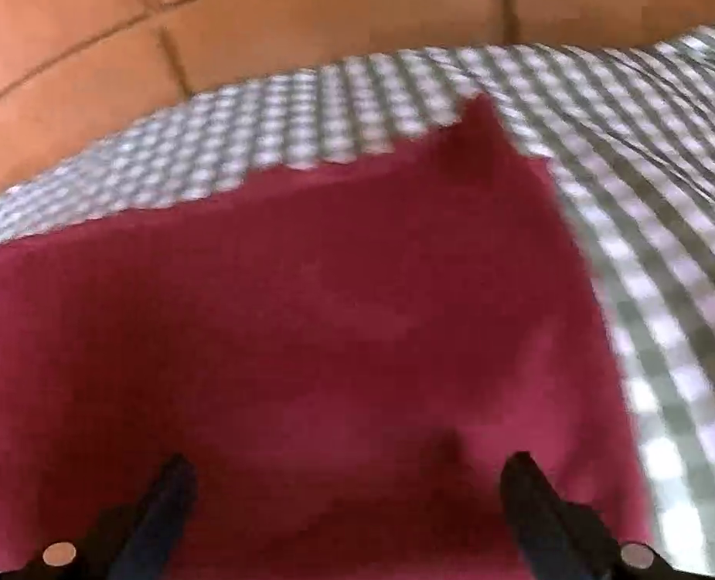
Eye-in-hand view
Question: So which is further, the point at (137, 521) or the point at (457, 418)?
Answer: the point at (457, 418)

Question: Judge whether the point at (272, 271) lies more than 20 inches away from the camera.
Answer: no

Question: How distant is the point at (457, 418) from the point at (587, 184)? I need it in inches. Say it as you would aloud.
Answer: eight inches

